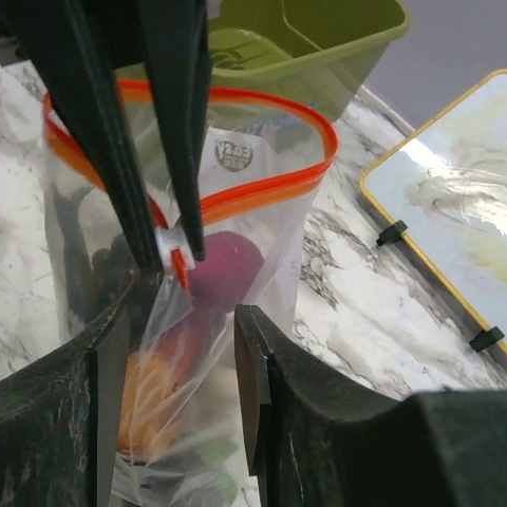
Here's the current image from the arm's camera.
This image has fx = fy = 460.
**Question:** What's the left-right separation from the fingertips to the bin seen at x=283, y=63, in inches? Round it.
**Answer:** 3 inches right

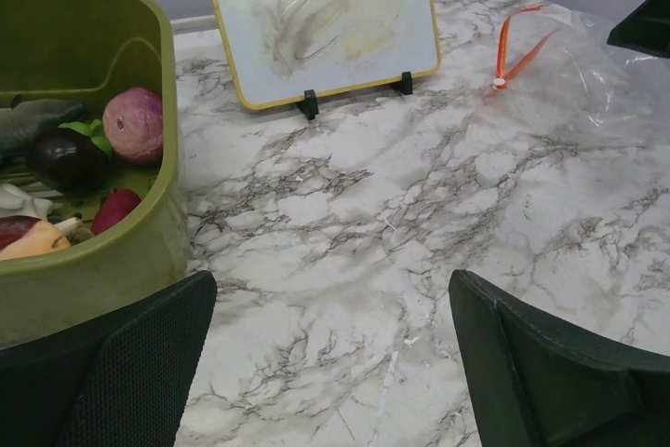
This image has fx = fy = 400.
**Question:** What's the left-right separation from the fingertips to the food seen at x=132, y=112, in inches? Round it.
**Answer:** 8 inches left

